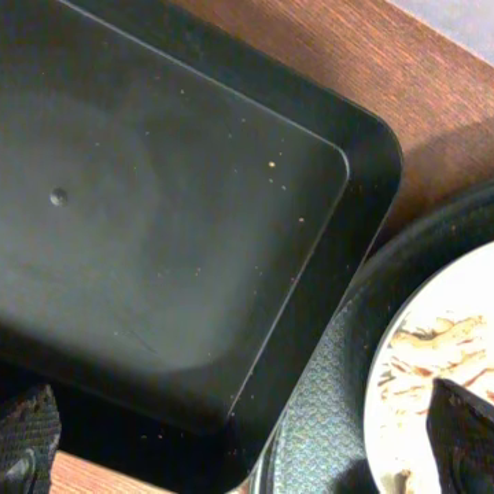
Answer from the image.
Looking at the image, is the black tray @ (81, 206) situated on the gripper's left or right? left
camera to the black tray @ (81, 206) distance pls
Report lengths in cm. 21.6
